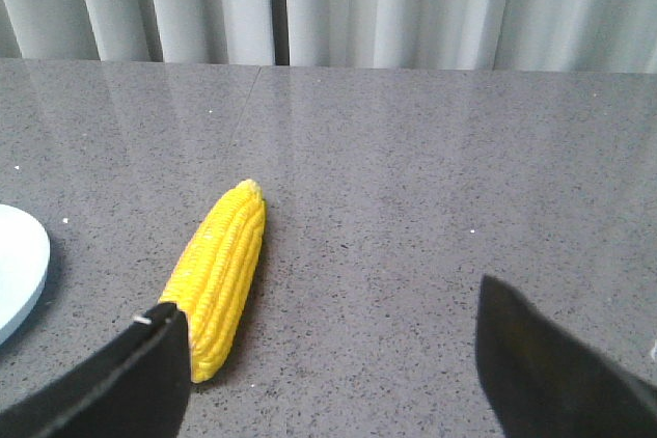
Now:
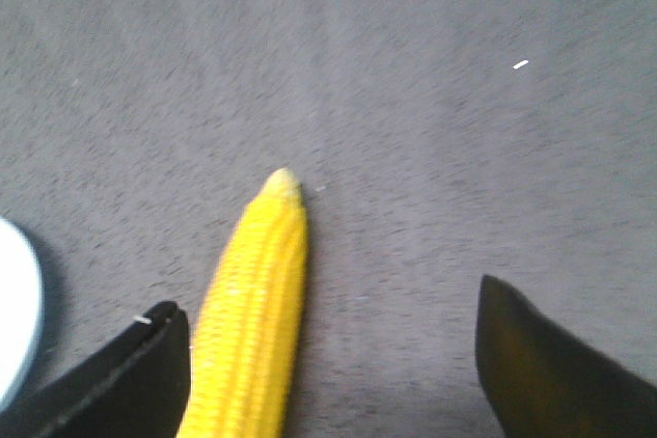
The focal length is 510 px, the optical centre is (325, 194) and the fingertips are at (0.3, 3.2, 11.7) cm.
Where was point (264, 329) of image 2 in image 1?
[229, 259]
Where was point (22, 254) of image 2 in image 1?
[37, 234]
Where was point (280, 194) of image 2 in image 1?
[248, 189]
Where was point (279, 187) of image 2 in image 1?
[248, 186]
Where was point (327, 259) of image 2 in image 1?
[280, 243]
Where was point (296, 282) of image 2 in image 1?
[255, 241]
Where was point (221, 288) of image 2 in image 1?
[198, 236]
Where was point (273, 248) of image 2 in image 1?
[240, 216]
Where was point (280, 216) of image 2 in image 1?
[247, 199]
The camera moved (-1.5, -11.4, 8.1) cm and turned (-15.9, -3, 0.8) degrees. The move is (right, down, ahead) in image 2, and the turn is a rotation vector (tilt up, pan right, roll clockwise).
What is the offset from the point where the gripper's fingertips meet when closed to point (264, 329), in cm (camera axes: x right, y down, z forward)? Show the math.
Match in image 1: (229, 259)
Lens distortion: small
Corrected for the turn = (229, 259) rotated by (15.9, 3, -0.8) degrees = (256, 118)
Shift in y = 118 - 329 = -211 px
Pixels from centre = 118 - 194 = -76 px
Depth = (focal length * move down - pixels from centre * move ahead) / shift = (510 * (-11.4) - (-76) * 8.1) / (-211) = (-5814 - (-615.6)) / (-211) = -5198.4 / (-211) = 24.6 cm
Right of the camera = (x - centre x) * depth / focal length = (264 - 325) * 24.6 / 510 = -2.9 cm
Down from the camera = (y - centre y) * depth / focal length = (329 - 194) * 24.6 / 510 = 6.5 cm
From the fingertips = (right, down, depth) - fingertips = (-2.9, 6.5, 24.6) - (0.3, 3.2, 11.7) = (-3.2, 3.3, 12.9) cm
Would closing now pinch that exact spot? no
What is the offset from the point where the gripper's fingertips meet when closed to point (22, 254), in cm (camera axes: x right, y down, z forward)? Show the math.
Match in image 1: (37, 234)
Lens distortion: small
Corrected for the turn = (37, 234) rotated by (15.9, 3, -0.8) degrees = (67, 96)
Shift in y = 96 - 254 = -158 px
Pixels from centre = 96 - 194 = -98 px
Depth = (focal length * move down - pixels from centre * move ahead) / shift = (510 * (-11.4) - (-98) * 8.1) / (-158) = (-5814 - (-793.8)) / (-158) = -5020.2 / (-158) = 31.8 cm
Right of the camera ~ -18.7 cm
Down from the camera ~ 3.7 cm
From the fingertips = (right, down, depth) - fingertips = (-18.7, 3.7, 31.8) - (0.3, 3.2, 11.7) = (-19.0, 0.5, 20.1) cm
Would closing now pinch that exact spot? no
